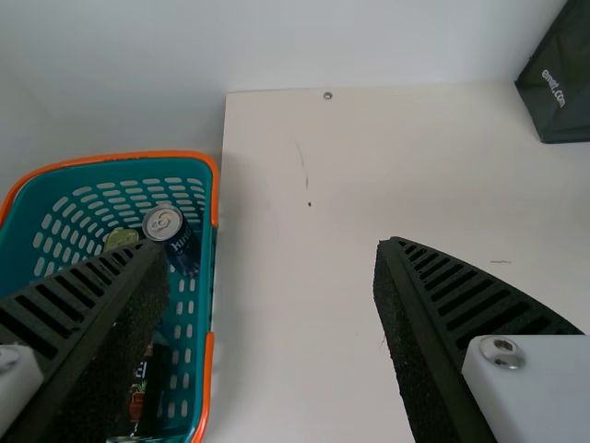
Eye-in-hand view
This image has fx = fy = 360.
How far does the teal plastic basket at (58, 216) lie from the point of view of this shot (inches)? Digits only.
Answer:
20.5
